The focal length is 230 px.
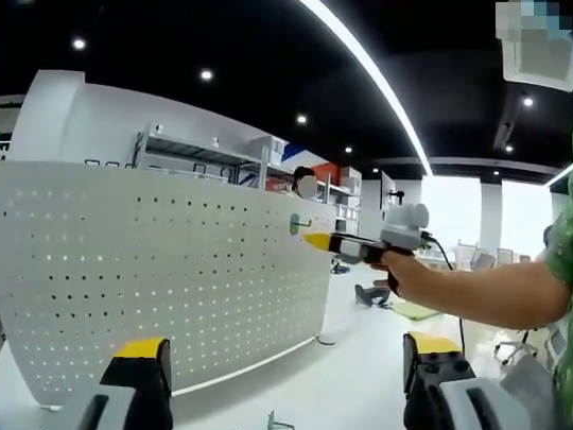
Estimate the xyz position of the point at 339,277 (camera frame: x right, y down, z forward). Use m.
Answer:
(0.331, 0.389, 1.343)

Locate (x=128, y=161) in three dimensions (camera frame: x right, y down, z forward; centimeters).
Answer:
(-178.5, -65.0, 205.3)

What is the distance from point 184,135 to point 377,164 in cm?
436.8

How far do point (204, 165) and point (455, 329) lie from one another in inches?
119.26

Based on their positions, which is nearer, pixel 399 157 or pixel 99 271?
pixel 99 271

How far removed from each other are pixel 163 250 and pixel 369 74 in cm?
228.7

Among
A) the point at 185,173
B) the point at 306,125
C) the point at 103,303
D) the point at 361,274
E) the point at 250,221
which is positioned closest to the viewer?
the point at 103,303

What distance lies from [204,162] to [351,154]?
3.52 m

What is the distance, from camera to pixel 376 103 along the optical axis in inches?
113.69

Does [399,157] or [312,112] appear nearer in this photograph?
[312,112]

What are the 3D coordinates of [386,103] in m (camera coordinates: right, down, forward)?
(1.484, -1.691, 2.817)

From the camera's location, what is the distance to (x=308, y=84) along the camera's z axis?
103.74 inches

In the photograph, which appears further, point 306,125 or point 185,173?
point 306,125

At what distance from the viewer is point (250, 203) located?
38.3cm

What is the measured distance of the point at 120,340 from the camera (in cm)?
21.3

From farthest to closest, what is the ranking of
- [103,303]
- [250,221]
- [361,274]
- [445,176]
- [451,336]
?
1. [445,176]
2. [361,274]
3. [451,336]
4. [250,221]
5. [103,303]

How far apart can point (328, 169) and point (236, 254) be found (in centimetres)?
496.5

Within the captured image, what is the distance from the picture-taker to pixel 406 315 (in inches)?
28.07

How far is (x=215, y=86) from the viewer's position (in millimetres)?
2557

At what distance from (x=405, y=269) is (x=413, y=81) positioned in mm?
2930

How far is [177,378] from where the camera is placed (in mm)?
270

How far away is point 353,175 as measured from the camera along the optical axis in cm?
523.3

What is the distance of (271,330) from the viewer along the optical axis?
43.2 cm
